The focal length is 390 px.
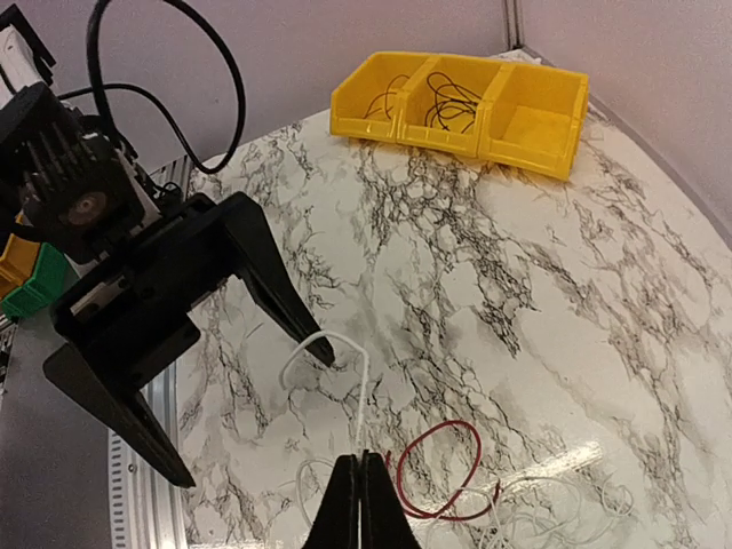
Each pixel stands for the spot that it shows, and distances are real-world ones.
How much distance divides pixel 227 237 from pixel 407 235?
0.319 metres

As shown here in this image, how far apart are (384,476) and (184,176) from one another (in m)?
0.761

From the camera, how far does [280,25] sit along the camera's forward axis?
1.981 feet

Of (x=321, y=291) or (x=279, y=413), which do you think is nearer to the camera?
(x=279, y=413)

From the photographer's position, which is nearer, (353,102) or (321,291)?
(321,291)

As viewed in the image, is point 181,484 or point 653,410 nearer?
point 181,484

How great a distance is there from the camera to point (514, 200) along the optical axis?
1.503ft

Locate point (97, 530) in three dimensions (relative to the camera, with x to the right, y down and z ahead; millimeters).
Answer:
(-331, 330, 353)

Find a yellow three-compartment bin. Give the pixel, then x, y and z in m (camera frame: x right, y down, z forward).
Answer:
(538, 137), at (0.261, -0.192, 0.504)

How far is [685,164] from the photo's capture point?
1.285ft

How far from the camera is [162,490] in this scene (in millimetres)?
369

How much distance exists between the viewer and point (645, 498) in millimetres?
240

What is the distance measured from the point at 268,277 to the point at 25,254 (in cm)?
73.0

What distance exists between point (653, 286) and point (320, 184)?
1.513ft

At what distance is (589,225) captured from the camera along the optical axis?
0.407m

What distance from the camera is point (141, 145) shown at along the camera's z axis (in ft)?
2.364

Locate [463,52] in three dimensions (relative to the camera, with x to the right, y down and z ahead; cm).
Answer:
(22.7, -46.4, 72.5)

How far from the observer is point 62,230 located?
0.106m
